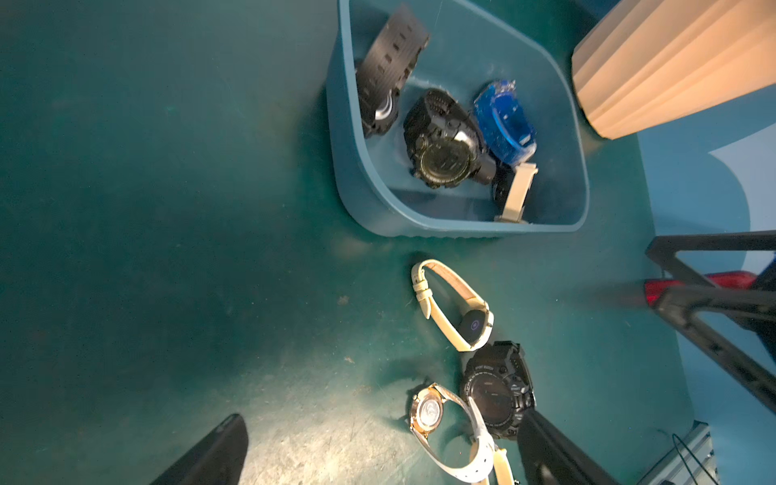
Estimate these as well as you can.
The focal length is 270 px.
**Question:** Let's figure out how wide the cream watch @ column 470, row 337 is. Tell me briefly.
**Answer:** 4.1 cm or so.

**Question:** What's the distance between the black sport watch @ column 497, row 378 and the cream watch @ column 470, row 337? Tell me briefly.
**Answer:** Somewhere around 3.3 cm.

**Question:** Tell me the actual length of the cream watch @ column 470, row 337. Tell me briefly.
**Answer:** It measures roughly 7.8 cm.

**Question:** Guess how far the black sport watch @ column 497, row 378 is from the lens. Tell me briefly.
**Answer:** The camera is 20.7 cm from the black sport watch @ column 497, row 378.

